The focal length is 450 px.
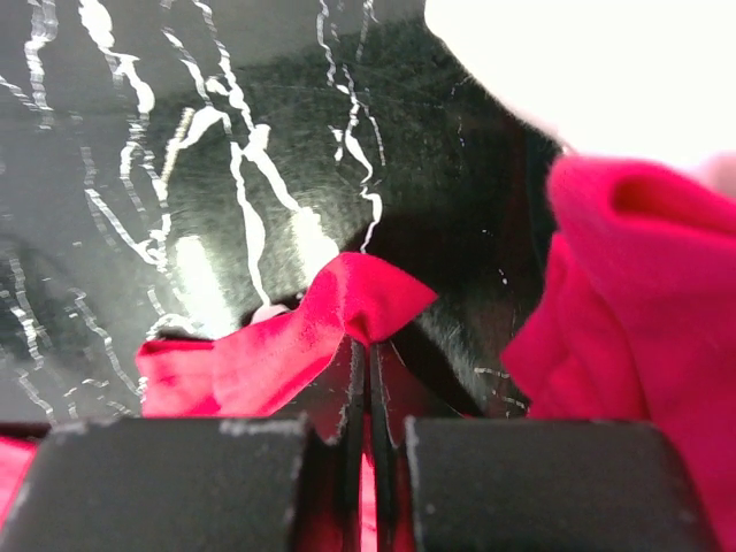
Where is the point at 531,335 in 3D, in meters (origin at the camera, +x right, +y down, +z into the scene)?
(0.038, 0.013, 0.106)

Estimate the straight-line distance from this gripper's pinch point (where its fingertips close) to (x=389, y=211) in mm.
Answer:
44

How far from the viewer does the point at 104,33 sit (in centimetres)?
15.0

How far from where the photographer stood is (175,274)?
0.600 feet

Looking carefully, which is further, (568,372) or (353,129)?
(353,129)

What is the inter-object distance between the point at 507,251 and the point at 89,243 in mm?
167

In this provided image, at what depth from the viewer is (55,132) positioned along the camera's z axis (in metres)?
0.169

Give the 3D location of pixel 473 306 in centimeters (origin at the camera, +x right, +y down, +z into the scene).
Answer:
(3.6, 0.9, 16.1)

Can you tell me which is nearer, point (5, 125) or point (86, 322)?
point (5, 125)

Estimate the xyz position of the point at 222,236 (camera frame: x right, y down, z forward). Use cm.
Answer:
(-5.7, -1.7, 17.1)

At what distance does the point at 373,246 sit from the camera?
0.160 meters

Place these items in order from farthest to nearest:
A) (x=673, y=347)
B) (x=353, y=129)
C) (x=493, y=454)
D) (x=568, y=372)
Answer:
(x=353, y=129) > (x=568, y=372) > (x=673, y=347) > (x=493, y=454)

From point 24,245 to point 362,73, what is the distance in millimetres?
167

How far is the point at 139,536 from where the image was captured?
0.029m

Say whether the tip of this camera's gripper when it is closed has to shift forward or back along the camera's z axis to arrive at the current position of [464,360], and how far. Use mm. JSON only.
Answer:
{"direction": "forward", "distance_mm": 21}

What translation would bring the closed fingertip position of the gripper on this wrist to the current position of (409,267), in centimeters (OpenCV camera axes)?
(1.5, -2.4, 1.1)

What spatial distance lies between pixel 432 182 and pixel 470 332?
57mm

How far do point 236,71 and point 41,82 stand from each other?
0.078 metres

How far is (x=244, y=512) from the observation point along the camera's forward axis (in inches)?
1.19

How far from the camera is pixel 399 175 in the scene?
0.148 meters

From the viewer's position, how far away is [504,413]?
17.6 centimetres

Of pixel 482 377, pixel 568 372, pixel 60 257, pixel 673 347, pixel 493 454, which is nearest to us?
pixel 493 454

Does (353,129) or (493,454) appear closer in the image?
(493,454)

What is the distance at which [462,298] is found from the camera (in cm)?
16.0

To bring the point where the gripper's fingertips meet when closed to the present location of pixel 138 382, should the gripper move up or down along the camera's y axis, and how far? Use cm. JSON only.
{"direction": "down", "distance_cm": 2.9}

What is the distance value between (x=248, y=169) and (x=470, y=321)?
0.096 meters

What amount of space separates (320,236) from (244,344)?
55 mm
